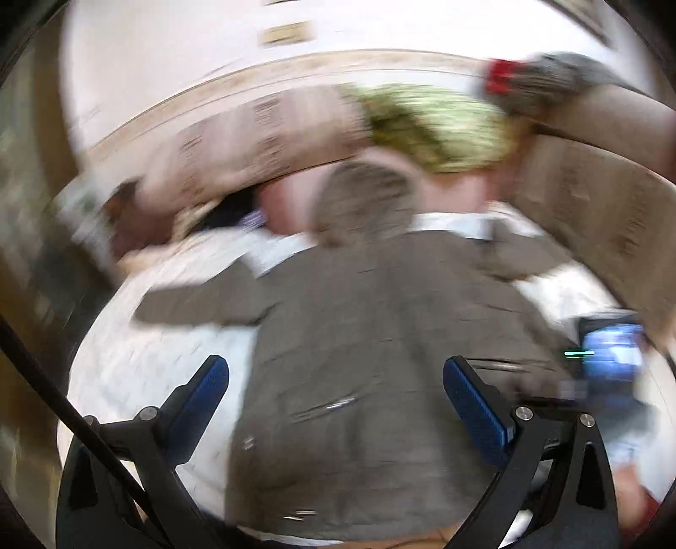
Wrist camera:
Depth check: which is nearer the camera, the point at (292, 164) or the point at (539, 314)?
the point at (539, 314)
Give an estimate of the distance between the point at (359, 280) and the point at (196, 108). Report lengths in cm. Round it.
92 cm
Can you tell how far the point at (196, 108) is from the camera? Report lengths in cm. Round it.
73 cm
depth of the point at (127, 270)
Report lengths in cm. Round it.
71 cm
